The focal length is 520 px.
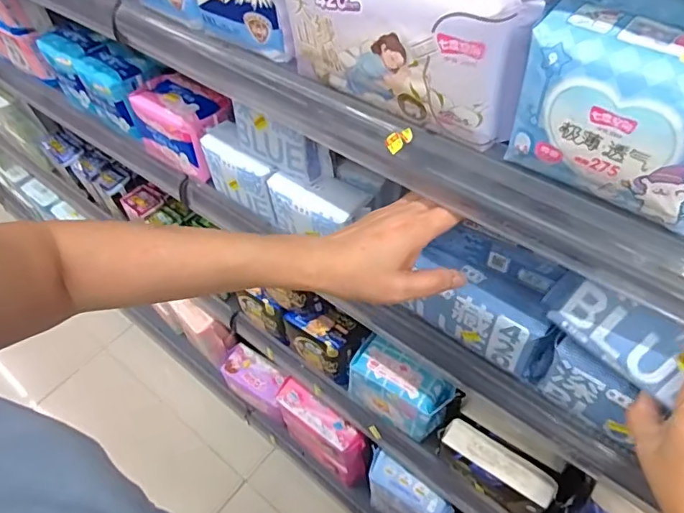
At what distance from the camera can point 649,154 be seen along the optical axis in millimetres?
271

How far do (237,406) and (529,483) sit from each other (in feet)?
2.47

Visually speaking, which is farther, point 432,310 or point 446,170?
point 432,310

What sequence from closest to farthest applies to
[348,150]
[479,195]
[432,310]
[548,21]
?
[548,21]
[479,195]
[348,150]
[432,310]

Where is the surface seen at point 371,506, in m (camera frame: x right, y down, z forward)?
(0.060, 0.511, 1.070)

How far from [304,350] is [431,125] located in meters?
0.54

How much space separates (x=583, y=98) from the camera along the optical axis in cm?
27.7

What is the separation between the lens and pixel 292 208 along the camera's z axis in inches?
22.43

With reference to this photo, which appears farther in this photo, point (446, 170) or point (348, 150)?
point (348, 150)

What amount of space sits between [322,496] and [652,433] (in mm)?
996

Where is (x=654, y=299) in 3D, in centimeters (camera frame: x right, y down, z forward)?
(19.1, 2.7, 31.9)

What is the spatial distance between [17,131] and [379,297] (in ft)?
3.73

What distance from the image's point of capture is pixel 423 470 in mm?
809

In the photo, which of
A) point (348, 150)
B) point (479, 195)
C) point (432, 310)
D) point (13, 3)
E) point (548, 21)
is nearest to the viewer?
point (548, 21)

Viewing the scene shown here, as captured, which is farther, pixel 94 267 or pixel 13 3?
pixel 13 3

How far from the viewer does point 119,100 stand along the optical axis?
2.353 feet

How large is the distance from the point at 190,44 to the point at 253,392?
0.82 metres

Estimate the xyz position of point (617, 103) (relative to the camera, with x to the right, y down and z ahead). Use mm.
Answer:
(141, -78, 267)

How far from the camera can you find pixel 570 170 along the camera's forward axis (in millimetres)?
314

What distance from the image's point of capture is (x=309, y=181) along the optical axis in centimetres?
56.3

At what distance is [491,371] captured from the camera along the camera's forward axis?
0.52 m

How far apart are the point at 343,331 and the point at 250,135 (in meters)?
0.36

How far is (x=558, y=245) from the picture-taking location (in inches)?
13.32
